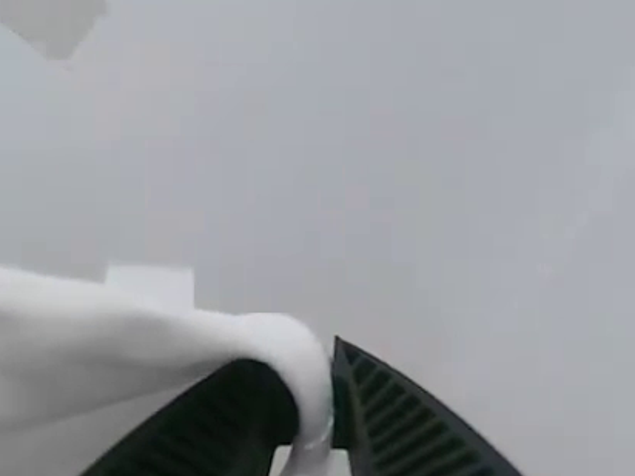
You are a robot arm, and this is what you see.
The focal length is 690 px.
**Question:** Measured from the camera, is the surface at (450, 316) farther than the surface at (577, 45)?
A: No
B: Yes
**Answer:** B

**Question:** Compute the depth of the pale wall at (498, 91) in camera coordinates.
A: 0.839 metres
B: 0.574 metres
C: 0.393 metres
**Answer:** B

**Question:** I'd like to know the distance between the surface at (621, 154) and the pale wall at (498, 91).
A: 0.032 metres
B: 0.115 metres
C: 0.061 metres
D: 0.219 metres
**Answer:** B

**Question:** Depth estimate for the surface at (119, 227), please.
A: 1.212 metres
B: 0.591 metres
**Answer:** B

